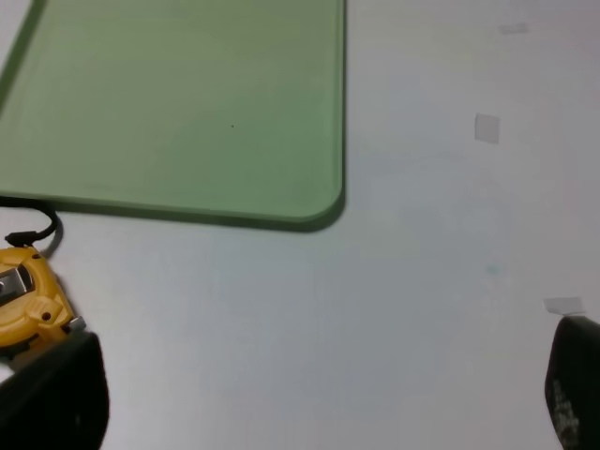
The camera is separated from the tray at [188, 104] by 0.463 m.
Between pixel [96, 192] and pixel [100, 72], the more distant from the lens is pixel [100, 72].
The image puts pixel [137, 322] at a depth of 0.359 m.
